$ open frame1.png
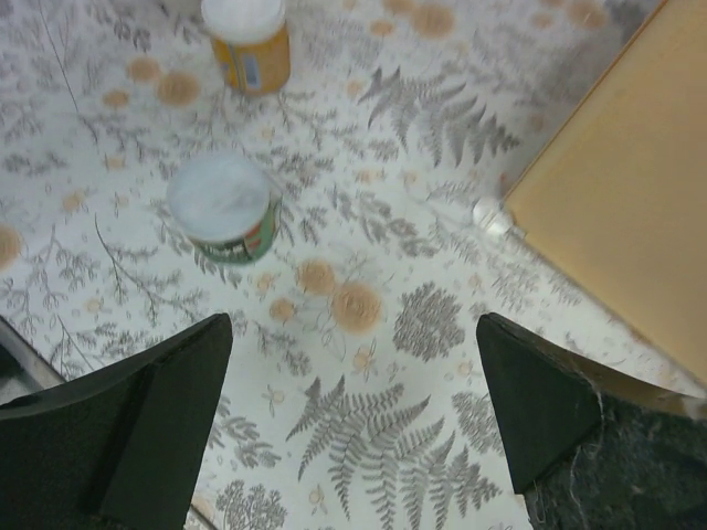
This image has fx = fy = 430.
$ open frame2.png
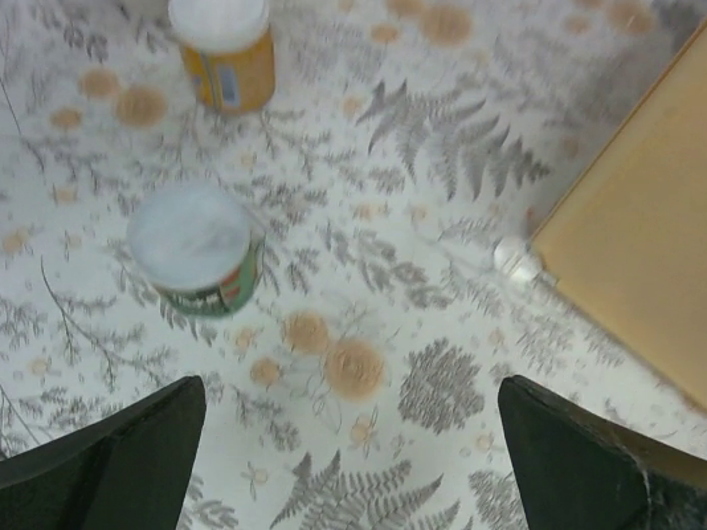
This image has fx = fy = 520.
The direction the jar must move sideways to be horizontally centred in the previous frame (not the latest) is right.
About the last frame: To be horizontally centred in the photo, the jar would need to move right.
